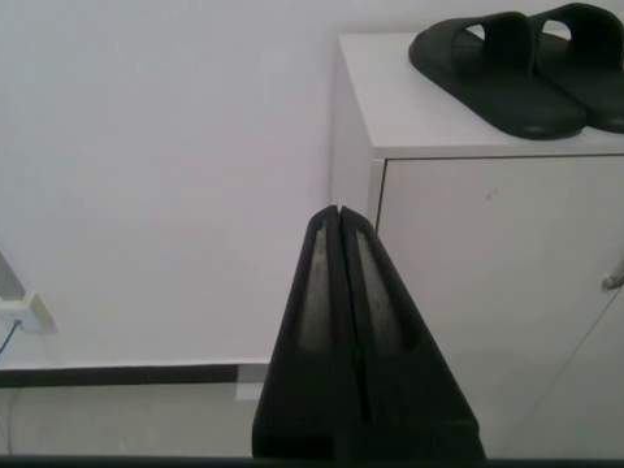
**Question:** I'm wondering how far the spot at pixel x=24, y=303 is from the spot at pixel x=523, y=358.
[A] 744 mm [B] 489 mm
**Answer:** A

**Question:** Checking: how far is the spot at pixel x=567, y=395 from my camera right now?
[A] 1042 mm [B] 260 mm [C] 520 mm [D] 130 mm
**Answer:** C

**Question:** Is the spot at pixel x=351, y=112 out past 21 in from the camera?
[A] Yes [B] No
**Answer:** B

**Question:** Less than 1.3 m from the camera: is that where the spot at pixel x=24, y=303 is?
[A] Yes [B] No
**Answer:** A

